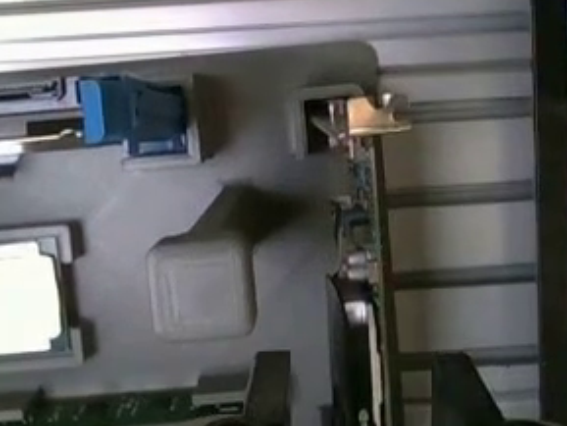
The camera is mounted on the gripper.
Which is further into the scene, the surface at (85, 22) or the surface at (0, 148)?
The surface at (85, 22).
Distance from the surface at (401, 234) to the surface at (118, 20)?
166 mm.
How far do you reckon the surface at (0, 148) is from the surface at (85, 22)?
164 mm.
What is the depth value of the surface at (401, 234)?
366 mm.
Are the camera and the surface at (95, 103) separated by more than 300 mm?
No.
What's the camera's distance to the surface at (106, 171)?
358 mm.
